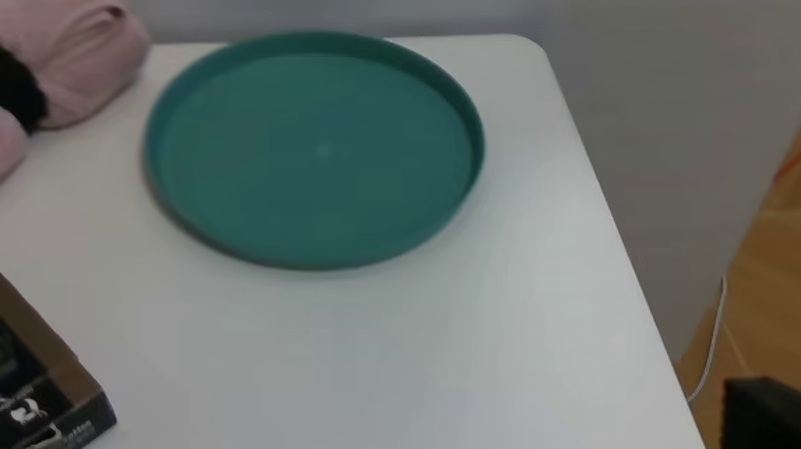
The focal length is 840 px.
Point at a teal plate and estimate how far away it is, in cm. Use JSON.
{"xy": [314, 148], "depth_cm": 50.7}
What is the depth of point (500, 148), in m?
0.529
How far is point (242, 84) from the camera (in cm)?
53.8
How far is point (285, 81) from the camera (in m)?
0.544
